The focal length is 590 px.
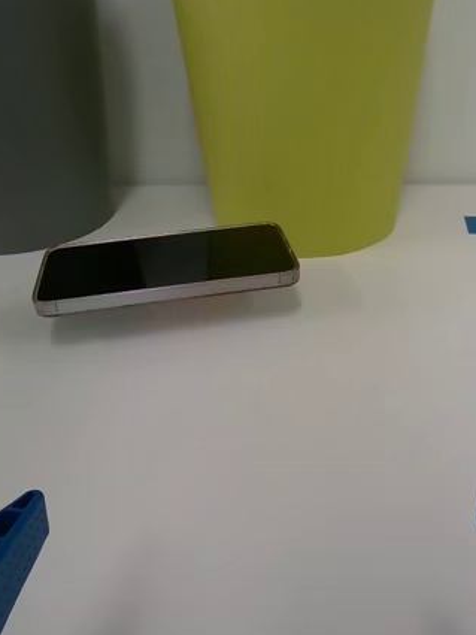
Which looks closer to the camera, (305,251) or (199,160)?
(305,251)

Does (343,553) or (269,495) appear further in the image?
(269,495)

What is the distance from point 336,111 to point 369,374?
18.2cm

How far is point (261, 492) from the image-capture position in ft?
0.847

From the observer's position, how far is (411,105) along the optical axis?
42.6 cm

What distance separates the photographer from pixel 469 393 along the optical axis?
11.97 inches

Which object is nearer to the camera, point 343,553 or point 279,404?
point 343,553

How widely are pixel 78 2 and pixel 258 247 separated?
236 mm

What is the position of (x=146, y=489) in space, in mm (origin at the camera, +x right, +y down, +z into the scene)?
(-41, 78, 265)

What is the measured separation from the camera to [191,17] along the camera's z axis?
1.283 ft

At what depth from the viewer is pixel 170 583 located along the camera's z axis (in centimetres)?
22.3

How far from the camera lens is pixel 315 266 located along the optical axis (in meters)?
0.443

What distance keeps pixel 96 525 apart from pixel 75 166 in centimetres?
33.2

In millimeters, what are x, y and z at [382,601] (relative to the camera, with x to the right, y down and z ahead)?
(53, 104, 209)

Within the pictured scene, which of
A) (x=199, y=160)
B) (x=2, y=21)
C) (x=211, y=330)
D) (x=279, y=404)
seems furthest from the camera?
(x=199, y=160)

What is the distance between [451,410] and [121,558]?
17.5cm

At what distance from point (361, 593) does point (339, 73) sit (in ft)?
1.011

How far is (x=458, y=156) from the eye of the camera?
1.849 ft

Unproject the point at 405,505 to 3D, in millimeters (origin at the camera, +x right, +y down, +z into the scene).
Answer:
(72, 81, 245)

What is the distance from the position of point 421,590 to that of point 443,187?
0.446 meters

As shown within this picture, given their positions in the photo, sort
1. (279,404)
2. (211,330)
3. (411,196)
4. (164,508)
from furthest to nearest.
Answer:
1. (411,196)
2. (211,330)
3. (279,404)
4. (164,508)

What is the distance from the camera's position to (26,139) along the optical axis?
1.496 feet

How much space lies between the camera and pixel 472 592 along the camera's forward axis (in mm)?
209
